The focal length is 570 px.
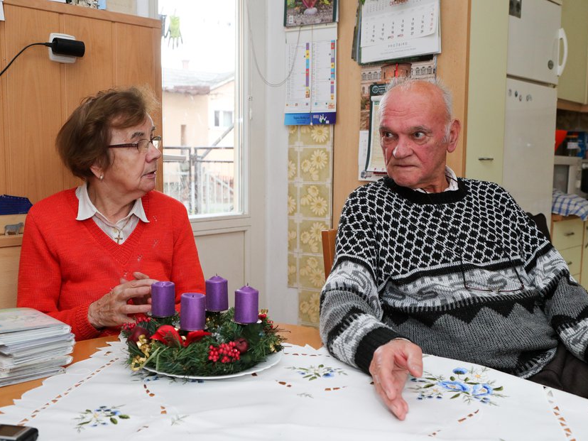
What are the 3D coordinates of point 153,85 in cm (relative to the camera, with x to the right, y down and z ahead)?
(-50, -48, 200)

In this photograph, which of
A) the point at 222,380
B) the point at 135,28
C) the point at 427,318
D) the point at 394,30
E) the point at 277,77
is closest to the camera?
the point at 222,380

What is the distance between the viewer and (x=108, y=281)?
151 centimetres

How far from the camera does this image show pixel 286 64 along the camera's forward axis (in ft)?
9.70

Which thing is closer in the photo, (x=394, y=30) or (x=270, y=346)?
(x=270, y=346)

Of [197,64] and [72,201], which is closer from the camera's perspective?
[72,201]

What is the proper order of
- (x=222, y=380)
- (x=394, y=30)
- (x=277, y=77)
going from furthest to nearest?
1. (x=277, y=77)
2. (x=394, y=30)
3. (x=222, y=380)

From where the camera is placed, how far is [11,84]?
166cm

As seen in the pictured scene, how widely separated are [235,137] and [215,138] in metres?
0.13

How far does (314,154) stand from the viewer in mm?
2923

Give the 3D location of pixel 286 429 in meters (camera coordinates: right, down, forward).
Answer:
(-0.01, 0.29, 0.79)

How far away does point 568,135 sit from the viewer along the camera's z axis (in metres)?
3.89

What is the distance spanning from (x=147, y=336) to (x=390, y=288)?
65cm

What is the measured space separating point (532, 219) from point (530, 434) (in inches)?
42.5

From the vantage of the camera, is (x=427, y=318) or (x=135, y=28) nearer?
(x=427, y=318)

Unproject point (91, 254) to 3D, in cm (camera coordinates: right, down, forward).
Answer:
(-54, 9, 150)

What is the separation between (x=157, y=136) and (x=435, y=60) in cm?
135

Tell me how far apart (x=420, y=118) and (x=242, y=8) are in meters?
1.71

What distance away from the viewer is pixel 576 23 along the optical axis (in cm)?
343

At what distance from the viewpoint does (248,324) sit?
1.01 m

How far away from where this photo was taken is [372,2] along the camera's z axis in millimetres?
2598

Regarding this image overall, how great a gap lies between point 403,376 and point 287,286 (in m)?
2.17

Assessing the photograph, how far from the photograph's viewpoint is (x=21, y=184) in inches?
66.8
